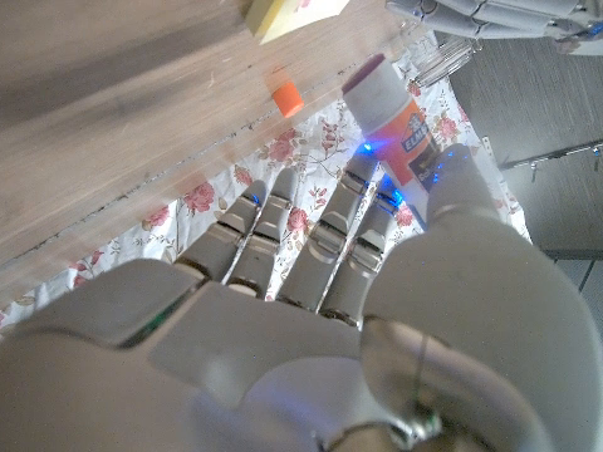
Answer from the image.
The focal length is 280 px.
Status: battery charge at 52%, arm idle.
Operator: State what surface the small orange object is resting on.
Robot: The wooden surface
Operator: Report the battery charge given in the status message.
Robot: 52%
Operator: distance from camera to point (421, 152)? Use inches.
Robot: Approximately 4.7 in.
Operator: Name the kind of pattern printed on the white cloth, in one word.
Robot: Floral
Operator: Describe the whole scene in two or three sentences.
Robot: A metallic robot hand with several jointed fingers reaches over a wooden surface and a white cloth printed with red flowers. An Elmer's glue stick is by its fingertips, and a small orange object lies on the wood. Part of another metallic robot hand shows at the top right.
